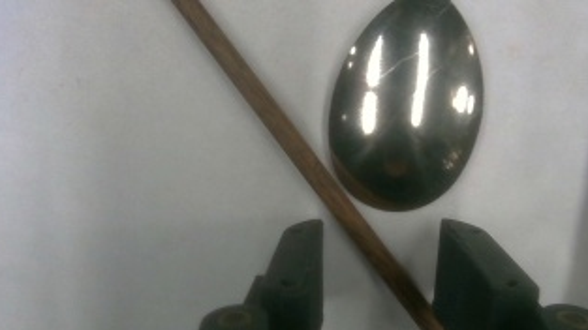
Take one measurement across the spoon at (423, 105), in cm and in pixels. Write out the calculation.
True size ≈ 3.8 cm
Edge pixels: (331, 105), (481, 105)
Size in pixels = 481 − 331 = 150 px
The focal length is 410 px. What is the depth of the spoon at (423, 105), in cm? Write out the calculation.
Distance = focal length × true size ÷ size in pixels = 410 × 3.8 ÷ 150 = 10.4 cm
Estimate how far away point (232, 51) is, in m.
0.10
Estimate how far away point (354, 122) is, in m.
0.10
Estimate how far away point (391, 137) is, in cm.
10.4
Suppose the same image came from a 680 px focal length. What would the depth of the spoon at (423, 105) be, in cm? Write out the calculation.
Distance = focal length × true size ÷ size in pixels = 680 × 3.8 ÷ 150 = 17.2 cm
